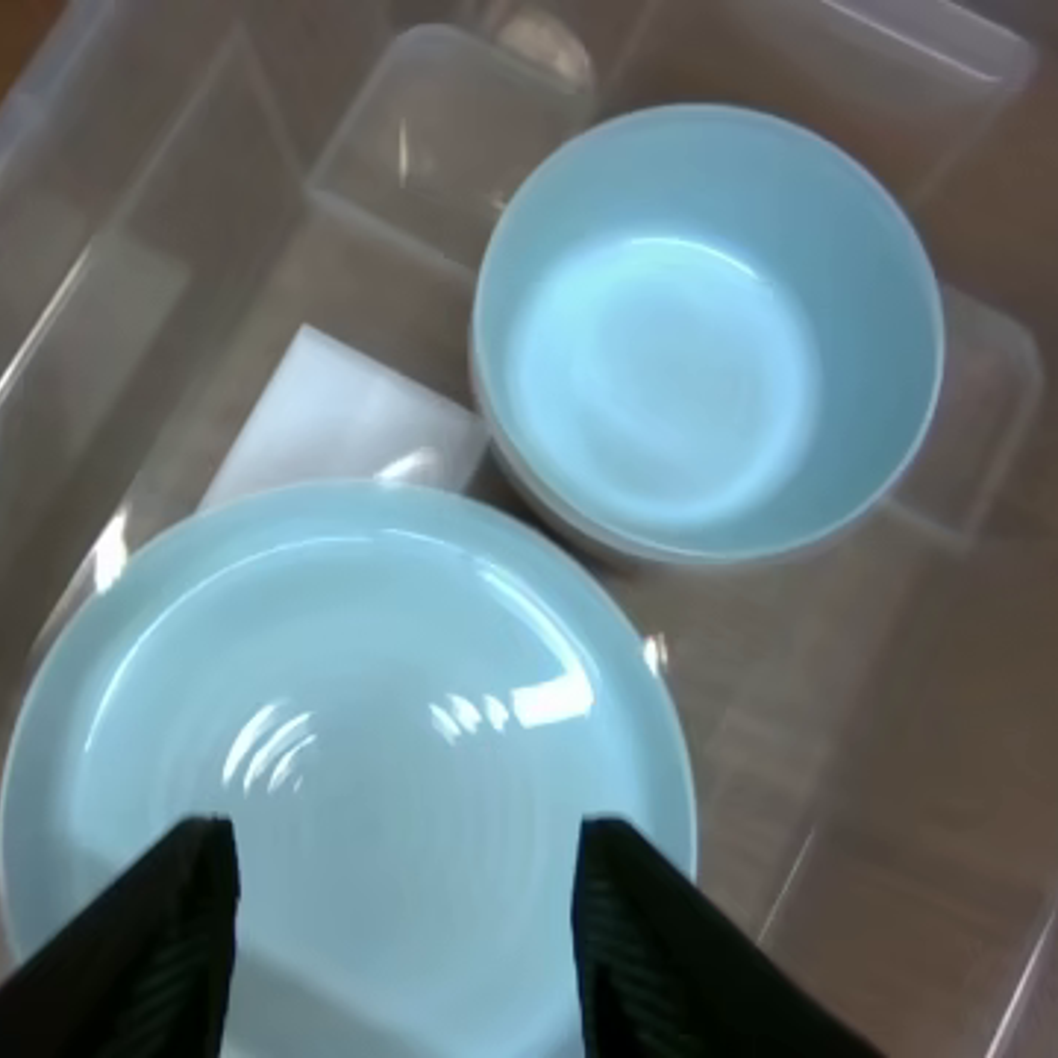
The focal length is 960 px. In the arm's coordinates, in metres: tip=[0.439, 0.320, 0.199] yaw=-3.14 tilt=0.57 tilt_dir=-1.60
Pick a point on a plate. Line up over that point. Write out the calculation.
Plate: at (348, 674)
Going straight down, the gripper lands at: (374, 737)
Gap right in the picture ≈ -0.007 m
Gap up in the picture ≈ 0.017 m
Picture right, in the arm's axes = (cos(yaw), sin(yaw)) = (cos(-3.14), sin(-3.14)) = (-1.000, -0.002)
Picture up, in the arm's axes = (-sin(yaw), cos(yaw)) = (0.002, -1.000)
Move = gap right × picture right + gap up × picture up = -0.007 × (-1.000, -0.002) + 0.017 × (0.002, -1.000) = (0.007, -0.017) m
Goal = tip + move = (0.439, 0.320) + (0.007, -0.017) = (0.446, 0.303) m
Distance to move = √(0.007² + (-0.017)²) = 0.018 m
Already lined up (within 0.02 m)? 0.018 < 0.02, so yes
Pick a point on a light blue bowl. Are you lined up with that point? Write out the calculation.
Light blue bowl: at (712, 324)
Going straight down, the gripper lands at: (374, 737)
Gap right in the picture ≈ 0.097 m
Gap up in the picture ≈ 0.120 m
Picture right, in the arm's axes = (cos(yaw), sin(yaw)) = (cos(-3.14), sin(-3.14)) = (-1.000, -0.002)
Picture up, in the arm's axes = (-sin(yaw), cos(yaw)) = (0.002, -1.000)
Move = gap right × picture right + gap up × picture up = 0.097 × (-1.000, -0.002) + 0.120 × (0.002, -1.000) = (-0.097, -0.120) m
Goal = tip + move = (0.439, 0.320) + (-0.097, -0.120) = (0.342, 0.200) m
Distance to move = √((-0.097)² + (-0.120)²) = 0.154 m
Lined up (within 0.02 m)? 0.154 ≥ 0.02, so no
